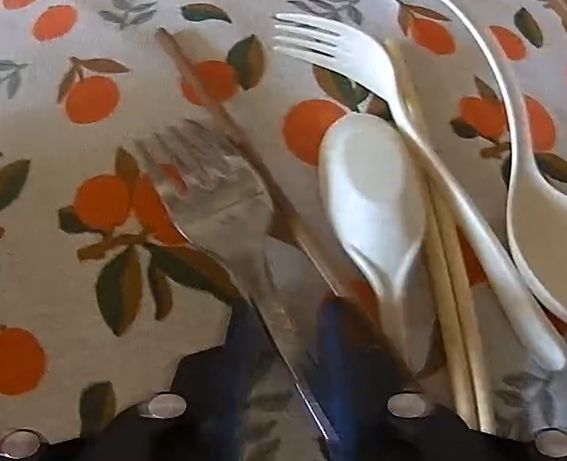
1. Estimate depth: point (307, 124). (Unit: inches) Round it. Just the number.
6
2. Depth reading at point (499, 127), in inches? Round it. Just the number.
7
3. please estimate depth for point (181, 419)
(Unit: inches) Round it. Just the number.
3
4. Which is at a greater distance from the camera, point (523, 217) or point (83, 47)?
point (83, 47)
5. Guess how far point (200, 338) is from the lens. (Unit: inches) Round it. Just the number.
5
